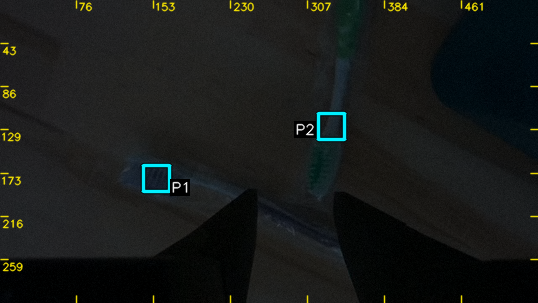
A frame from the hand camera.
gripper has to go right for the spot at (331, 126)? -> Yes.
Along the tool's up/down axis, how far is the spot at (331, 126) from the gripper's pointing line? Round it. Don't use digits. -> Up by two centimetres.
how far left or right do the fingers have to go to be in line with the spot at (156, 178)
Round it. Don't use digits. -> Left by seven centimetres.
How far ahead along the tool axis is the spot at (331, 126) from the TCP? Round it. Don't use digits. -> Three centimetres.
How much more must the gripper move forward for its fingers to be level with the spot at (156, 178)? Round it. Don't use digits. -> Three centimetres.
